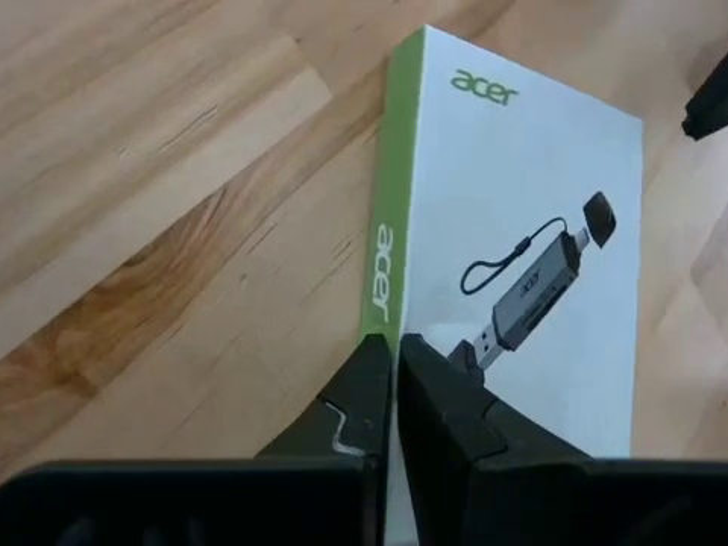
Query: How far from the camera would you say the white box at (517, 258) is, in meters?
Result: I'd estimate 0.105 meters.
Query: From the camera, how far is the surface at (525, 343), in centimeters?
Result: Estimated at 10.6 centimeters.
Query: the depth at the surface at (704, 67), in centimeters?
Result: It's 14.3 centimeters away.
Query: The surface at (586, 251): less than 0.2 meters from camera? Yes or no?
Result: Yes.
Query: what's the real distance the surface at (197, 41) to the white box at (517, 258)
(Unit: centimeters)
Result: Somewhere around 7.4 centimeters.
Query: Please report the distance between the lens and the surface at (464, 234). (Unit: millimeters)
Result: I'd say 98 millimeters.
